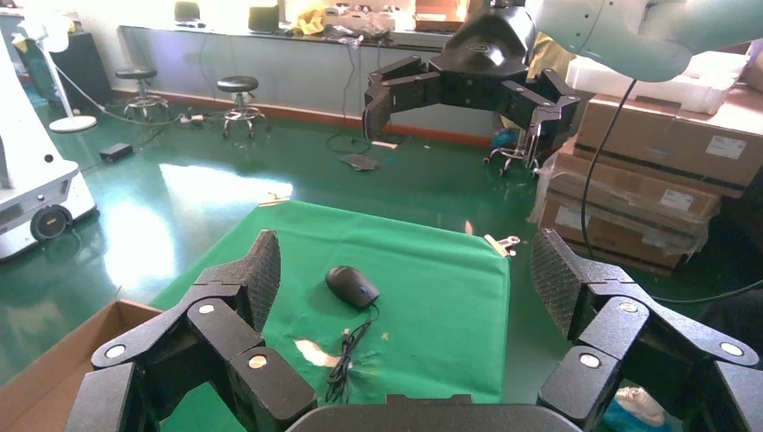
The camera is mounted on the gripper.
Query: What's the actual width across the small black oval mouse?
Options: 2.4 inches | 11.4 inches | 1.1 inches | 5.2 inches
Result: 2.4 inches
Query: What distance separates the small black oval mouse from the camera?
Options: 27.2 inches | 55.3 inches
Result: 27.2 inches
